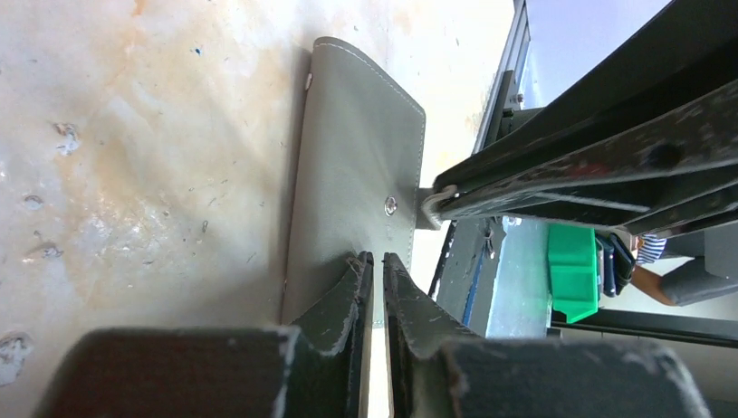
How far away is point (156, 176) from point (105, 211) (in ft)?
0.05

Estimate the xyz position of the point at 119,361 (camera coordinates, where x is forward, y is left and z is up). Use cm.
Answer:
(3.4, 2.2, -1.3)

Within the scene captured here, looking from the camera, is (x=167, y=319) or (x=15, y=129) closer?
(x=15, y=129)

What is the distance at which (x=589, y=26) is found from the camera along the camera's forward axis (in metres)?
0.59

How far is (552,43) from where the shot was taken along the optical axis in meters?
0.63

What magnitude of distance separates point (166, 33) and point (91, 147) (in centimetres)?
3.6

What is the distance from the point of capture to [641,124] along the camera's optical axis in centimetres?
11.4

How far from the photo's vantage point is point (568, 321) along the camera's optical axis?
2.626 ft

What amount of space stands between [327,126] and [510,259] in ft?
1.20

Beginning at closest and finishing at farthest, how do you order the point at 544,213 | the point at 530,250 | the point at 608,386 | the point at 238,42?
1. the point at 608,386
2. the point at 238,42
3. the point at 544,213
4. the point at 530,250

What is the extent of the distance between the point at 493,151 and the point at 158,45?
11.2 centimetres

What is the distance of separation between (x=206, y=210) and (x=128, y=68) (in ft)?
0.13

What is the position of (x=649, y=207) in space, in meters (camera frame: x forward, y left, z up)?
(0.144, -0.106, 0.000)

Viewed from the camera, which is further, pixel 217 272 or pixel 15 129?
pixel 217 272

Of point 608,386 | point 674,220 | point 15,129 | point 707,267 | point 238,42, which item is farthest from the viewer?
point 707,267

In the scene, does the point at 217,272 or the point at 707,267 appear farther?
the point at 707,267

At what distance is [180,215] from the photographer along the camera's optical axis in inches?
4.05

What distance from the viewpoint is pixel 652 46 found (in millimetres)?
112

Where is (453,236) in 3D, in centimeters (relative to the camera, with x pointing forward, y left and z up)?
(29.0, -6.3, -2.1)

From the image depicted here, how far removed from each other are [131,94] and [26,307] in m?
0.05

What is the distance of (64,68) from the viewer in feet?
0.27

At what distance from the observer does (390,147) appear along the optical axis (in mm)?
165

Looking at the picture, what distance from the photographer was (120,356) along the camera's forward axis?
0.03 m
